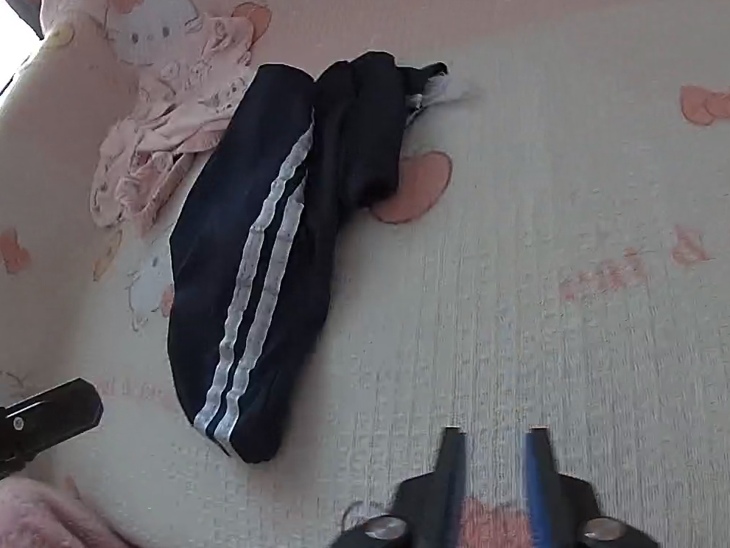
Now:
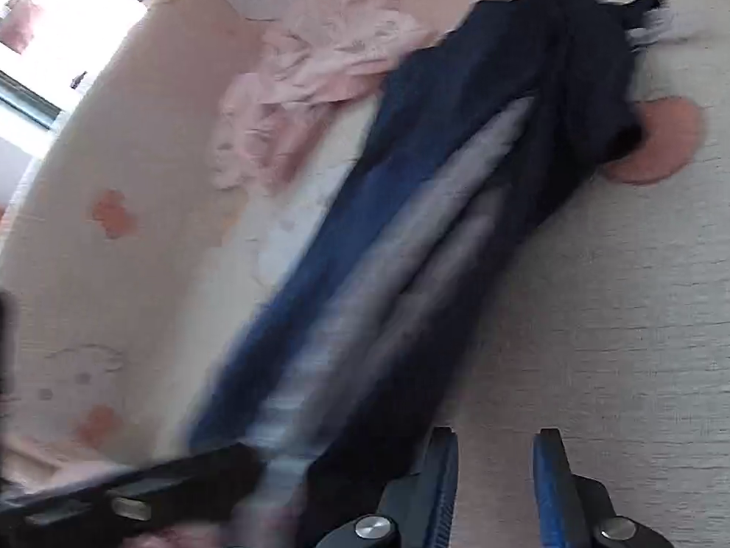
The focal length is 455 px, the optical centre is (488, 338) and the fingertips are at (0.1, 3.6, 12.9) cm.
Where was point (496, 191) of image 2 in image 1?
[292, 230]
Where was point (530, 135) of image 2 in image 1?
[316, 185]
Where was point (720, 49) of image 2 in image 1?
[483, 107]
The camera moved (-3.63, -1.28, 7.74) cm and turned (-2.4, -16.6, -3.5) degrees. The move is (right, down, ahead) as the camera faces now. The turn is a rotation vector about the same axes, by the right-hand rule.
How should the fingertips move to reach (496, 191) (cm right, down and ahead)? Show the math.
In image 1: (292, 230)
Lens distortion: too large to triangulate
Depth by eye ≈ 15.4 cm
Right of the camera ≈ 0.3 cm
Down from the camera ≈ -5.2 cm
Offset = (right, down, depth) − fingertips = (0.3, -5.2, 15.4) − (0.1, 3.6, 12.9) = (0.2, -8.8, 2.5) cm
Between the fingers? no
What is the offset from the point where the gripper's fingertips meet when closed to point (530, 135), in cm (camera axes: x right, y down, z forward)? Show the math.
In image 1: (316, 185)
Lens distortion: too large to triangulate
Depth by eye ≈ 16.4 cm
Right of the camera ≈ 1.6 cm
Down from the camera ≈ -7.9 cm
Offset = (right, down, depth) − fingertips = (1.6, -7.9, 16.4) − (0.1, 3.6, 12.9) = (1.5, -11.5, 3.5) cm
Between the fingers? no
